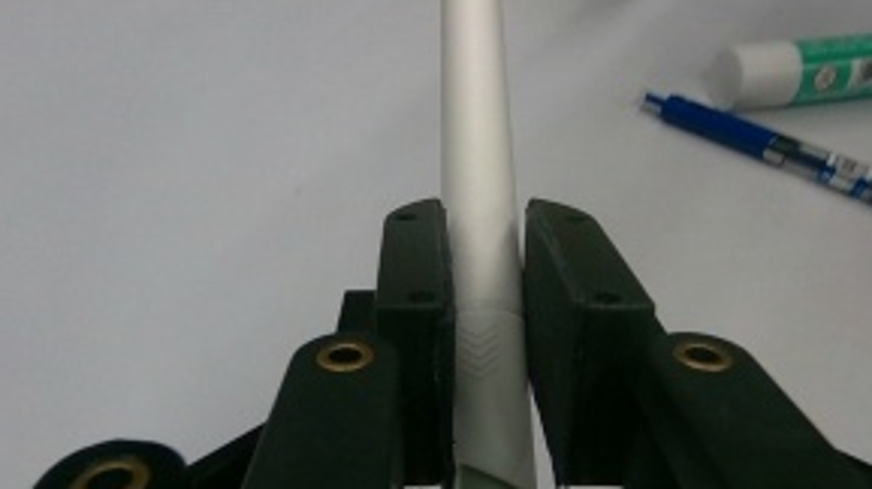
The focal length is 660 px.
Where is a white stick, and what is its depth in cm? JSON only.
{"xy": [481, 152], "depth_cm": 9.9}
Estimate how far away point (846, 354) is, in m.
0.207
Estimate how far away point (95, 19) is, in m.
0.307
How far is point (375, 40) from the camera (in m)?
0.299
